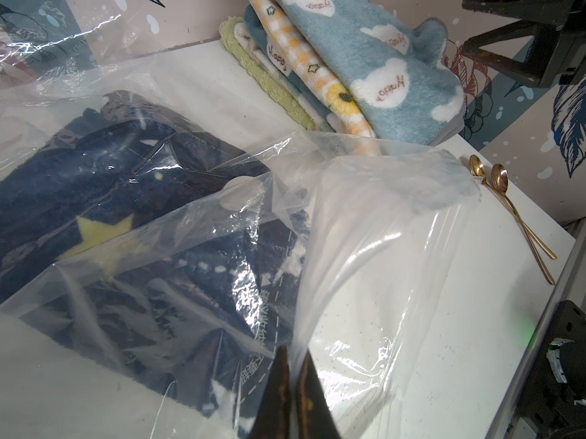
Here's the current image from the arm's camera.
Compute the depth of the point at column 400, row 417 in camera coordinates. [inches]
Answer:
About 10.6 in.
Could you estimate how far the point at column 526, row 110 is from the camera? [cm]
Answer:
About 48.5 cm.
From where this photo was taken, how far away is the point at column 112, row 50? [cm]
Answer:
About 39.5 cm.
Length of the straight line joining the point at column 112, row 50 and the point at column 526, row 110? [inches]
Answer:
About 30.0 in.
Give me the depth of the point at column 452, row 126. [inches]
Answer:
About 13.2 in.
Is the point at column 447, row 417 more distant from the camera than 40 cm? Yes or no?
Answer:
No.
